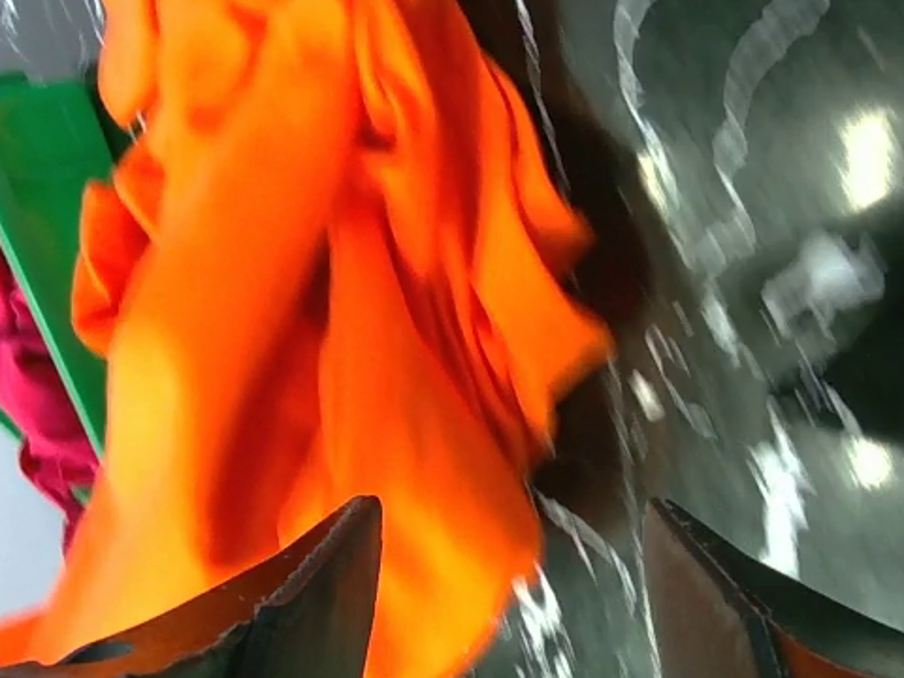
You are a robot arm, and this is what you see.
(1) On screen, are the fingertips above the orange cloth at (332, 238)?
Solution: no
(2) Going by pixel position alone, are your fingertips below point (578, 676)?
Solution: no
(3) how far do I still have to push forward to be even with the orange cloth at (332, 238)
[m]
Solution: approximately 0.061 m
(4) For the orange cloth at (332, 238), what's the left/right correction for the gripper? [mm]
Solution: 41 mm left
